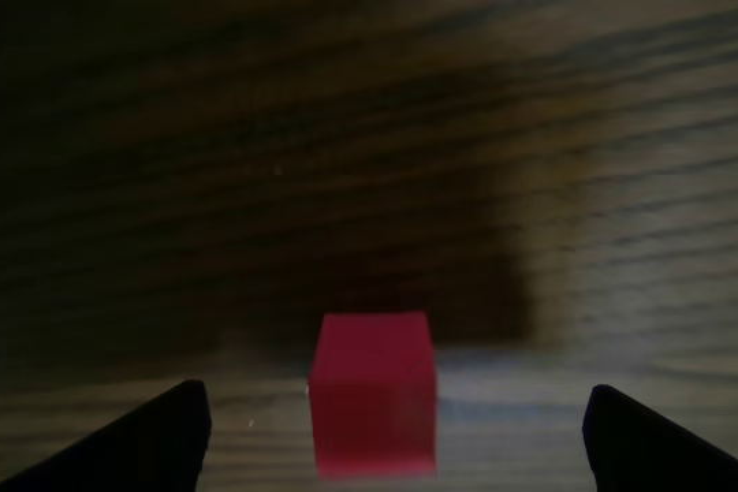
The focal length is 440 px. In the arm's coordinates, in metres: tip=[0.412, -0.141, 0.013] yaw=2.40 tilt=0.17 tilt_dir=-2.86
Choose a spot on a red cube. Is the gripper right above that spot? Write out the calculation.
Red cube: pixel (372, 391)
Going straight down, the gripper lands at: (391, 410)
Offset right in the image: about -0.005 m
Offset up in the image: about 0.009 m
Image right, in the arm's axes = (cos(yaw), sin(yaw)) = (cos(2.40), sin(2.40)) = (-0.737, 0.675)
Image up, in the arm's axes = (-sin(yaw), cos(yaw)) = (-0.675, -0.737)
Move = offset right * image right + offset up * image up = -0.005 * (-0.737, 0.675) + 0.009 * (-0.675, -0.737) = (-0.002, -0.010) m
Goal = tip + move = (0.412, -0.141) + (-0.002, -0.010) = (0.410, -0.151) m
Distance to move = sqrt((-0.002)^2 + (-0.010)^2) = 0.010 m
Lined up (within 0.02 m)? 0.010 < 0.02, so yes
